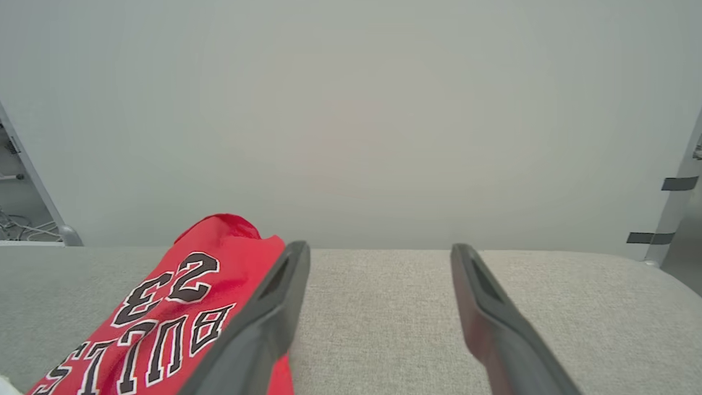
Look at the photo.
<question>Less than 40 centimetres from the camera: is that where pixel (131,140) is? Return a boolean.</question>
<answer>false</answer>
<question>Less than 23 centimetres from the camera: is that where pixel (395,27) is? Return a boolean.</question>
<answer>false</answer>
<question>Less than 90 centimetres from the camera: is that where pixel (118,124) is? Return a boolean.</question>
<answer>true</answer>
